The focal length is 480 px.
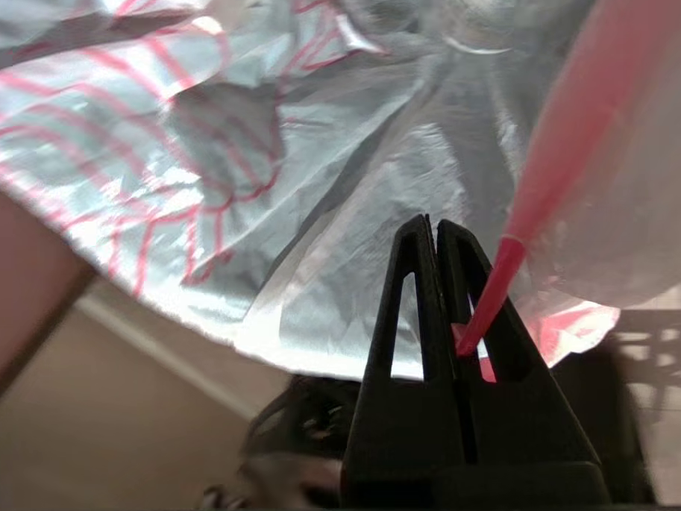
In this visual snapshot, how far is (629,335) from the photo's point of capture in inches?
22.57

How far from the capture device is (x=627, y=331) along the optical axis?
1.871 feet

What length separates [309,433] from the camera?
1.600 ft

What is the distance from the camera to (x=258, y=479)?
51.7cm

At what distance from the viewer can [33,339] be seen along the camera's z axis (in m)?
0.705

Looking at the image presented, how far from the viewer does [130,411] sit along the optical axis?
1.066 m

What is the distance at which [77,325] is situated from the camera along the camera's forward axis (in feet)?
3.208

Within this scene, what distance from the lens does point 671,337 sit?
553mm
